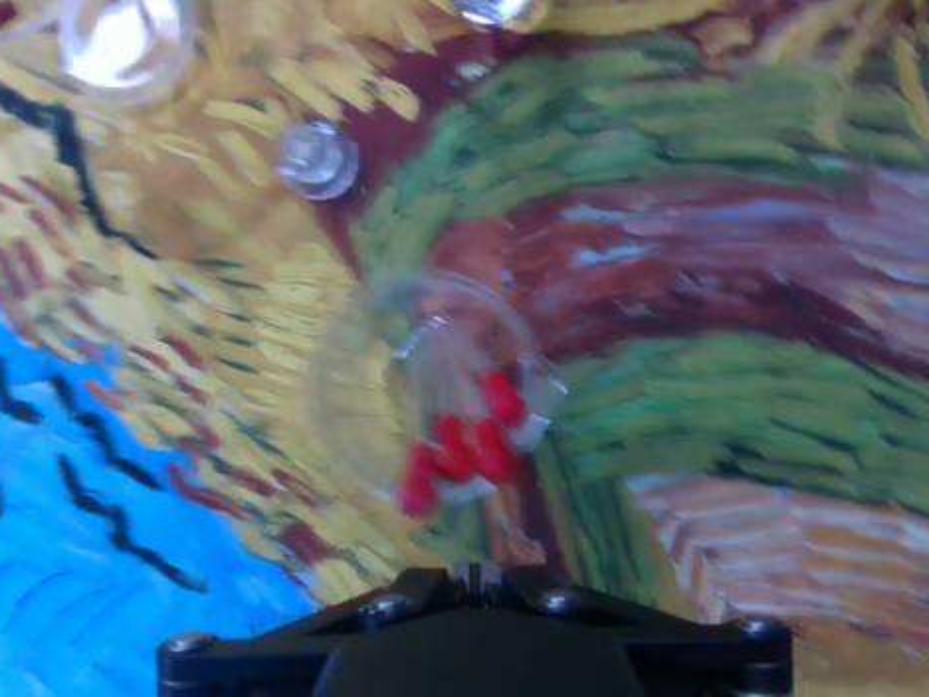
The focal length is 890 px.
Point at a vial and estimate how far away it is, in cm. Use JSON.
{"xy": [317, 161], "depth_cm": 43.3}
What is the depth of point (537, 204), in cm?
42.5
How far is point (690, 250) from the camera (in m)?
0.419
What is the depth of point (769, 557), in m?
0.412
